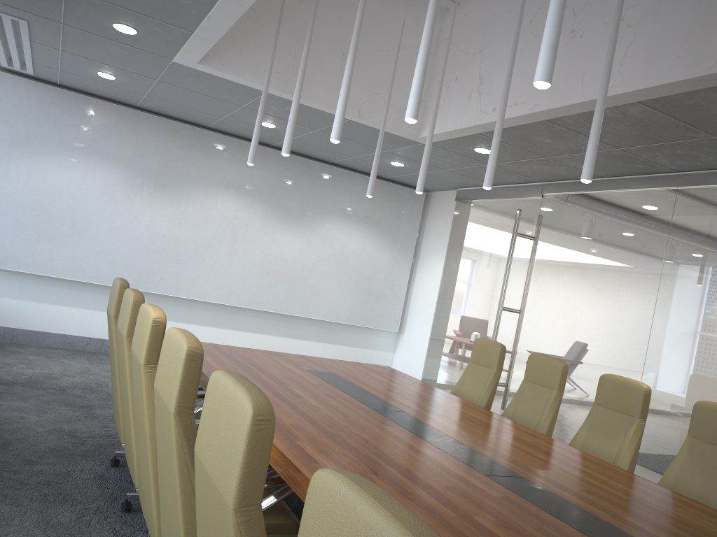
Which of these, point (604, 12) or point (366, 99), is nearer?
point (604, 12)

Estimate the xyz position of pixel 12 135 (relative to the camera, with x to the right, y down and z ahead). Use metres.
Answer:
(-4.45, -1.70, 7.98)

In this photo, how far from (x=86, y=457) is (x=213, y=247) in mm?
4823

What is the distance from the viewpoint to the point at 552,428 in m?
5.13

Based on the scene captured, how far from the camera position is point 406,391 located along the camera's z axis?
5.18m

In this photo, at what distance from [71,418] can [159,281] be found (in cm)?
352

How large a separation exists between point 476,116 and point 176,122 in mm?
4626

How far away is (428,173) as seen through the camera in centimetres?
933

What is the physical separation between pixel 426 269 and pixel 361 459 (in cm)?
775

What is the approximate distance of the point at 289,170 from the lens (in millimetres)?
9665

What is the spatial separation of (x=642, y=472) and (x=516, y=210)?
3.86m

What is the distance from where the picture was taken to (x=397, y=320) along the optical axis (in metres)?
10.7

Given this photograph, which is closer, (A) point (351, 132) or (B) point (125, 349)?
(B) point (125, 349)

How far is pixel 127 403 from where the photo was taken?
3.72 m

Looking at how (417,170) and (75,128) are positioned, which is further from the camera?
(417,170)

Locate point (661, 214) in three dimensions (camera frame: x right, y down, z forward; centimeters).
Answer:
(326, -58, 667)

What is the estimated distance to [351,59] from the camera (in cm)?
423

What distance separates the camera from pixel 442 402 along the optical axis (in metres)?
5.02

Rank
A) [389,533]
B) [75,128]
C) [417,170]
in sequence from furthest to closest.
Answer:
[417,170] > [75,128] > [389,533]

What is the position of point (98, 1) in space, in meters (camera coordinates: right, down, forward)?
(-2.06, -2.12, 4.92)

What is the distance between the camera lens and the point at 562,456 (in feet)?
12.8

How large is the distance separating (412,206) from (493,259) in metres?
2.17

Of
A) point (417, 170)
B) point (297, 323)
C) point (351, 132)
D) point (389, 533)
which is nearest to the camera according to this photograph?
point (389, 533)
